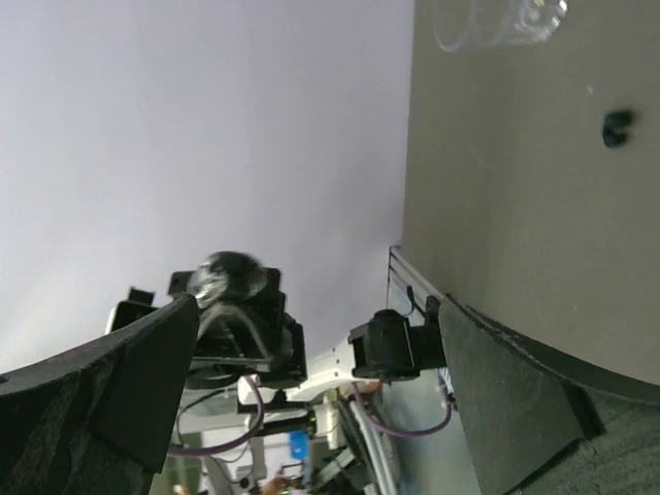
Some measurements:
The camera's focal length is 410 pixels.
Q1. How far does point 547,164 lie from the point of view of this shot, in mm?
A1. 384 millimeters.

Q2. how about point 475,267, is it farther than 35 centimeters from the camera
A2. Yes.

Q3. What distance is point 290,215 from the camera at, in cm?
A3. 78.4 centimeters.

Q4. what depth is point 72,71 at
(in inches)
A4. 25.0 inches.

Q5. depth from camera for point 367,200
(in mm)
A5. 805 millimeters.

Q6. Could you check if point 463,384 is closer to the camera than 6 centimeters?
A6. No.

